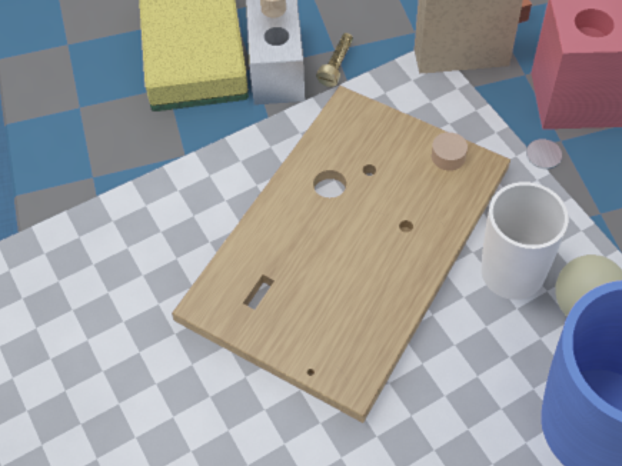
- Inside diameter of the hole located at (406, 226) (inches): 0.3
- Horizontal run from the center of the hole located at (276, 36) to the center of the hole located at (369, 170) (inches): 4.0
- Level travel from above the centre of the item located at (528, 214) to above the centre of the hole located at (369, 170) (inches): 4.1
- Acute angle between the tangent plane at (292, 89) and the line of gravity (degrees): 0
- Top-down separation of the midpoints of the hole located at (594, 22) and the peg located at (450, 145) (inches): 3.9
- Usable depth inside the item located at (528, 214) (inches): 2.1
